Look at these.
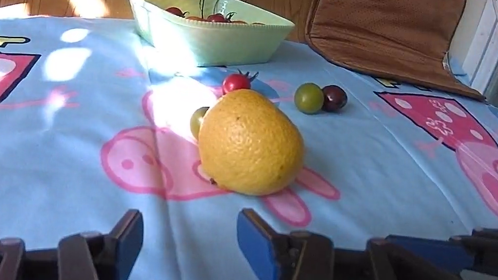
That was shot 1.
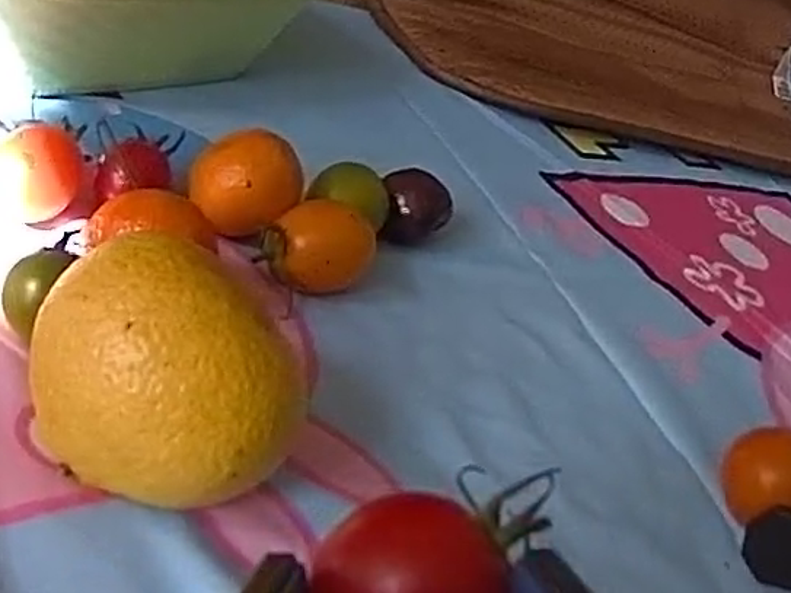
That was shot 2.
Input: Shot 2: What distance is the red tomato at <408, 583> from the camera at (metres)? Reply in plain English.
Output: The red tomato at <408, 583> sits about 0.145 m away.
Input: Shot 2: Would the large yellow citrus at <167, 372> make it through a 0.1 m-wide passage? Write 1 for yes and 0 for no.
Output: 1
